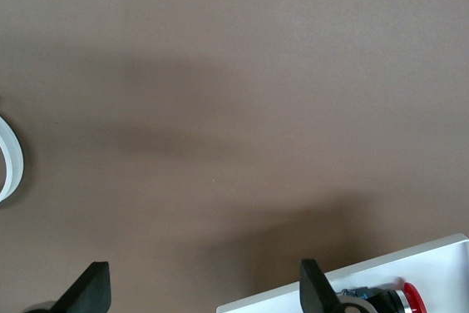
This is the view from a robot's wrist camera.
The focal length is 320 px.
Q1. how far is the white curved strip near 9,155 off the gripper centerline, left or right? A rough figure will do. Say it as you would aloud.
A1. Ten inches to the left

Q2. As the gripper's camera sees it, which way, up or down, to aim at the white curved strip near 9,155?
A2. Up

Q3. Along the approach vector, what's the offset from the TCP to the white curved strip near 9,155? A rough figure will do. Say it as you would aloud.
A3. Ten inches

